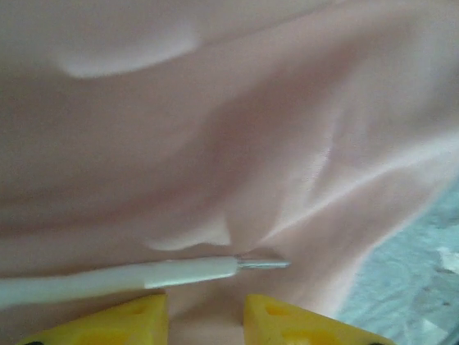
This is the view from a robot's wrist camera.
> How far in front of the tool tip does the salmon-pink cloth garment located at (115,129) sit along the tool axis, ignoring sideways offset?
About 2.8 centimeters.
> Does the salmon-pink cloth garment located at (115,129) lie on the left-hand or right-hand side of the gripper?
Left.
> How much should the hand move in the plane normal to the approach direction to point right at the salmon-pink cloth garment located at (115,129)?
Left by 2.8 centimeters; up by 4.6 centimeters.
